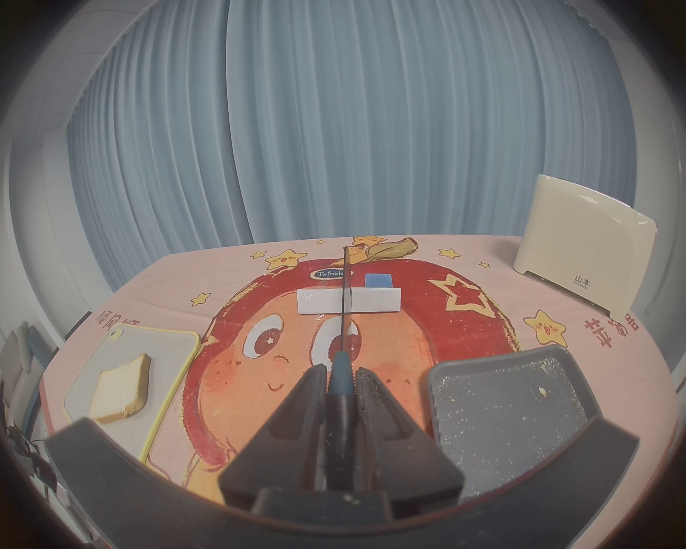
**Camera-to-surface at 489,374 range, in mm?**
120

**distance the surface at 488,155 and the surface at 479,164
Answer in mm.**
62

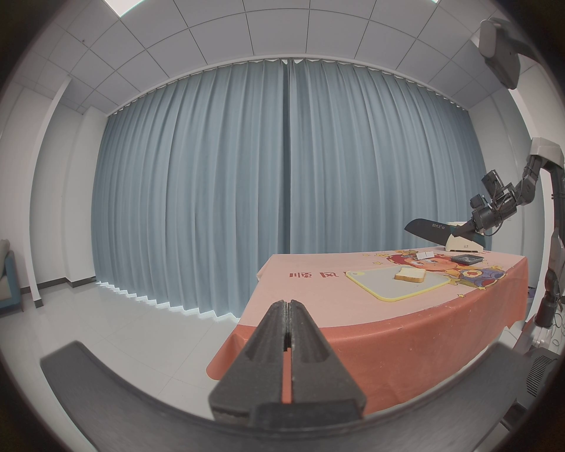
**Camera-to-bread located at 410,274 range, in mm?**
325

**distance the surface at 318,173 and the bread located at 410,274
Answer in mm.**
1028

